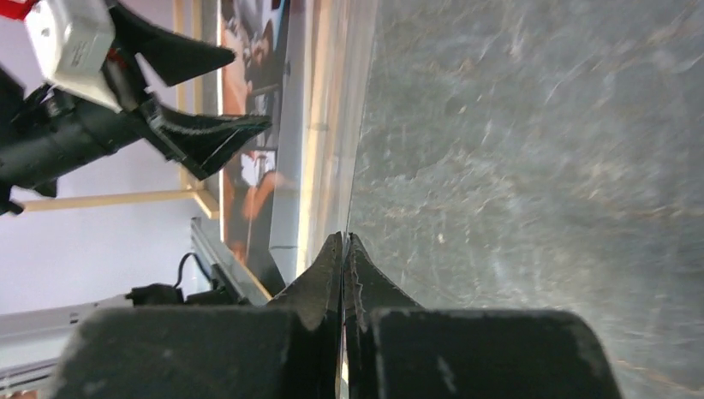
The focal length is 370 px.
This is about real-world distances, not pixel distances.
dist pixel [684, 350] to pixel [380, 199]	0.174 meters
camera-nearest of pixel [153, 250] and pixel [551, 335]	Pixel [551, 335]
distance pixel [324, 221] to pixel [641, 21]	0.249 meters
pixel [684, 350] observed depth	0.131 meters
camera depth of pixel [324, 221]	0.329 meters
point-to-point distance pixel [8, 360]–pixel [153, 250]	0.406 meters
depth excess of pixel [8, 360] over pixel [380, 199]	0.157 meters
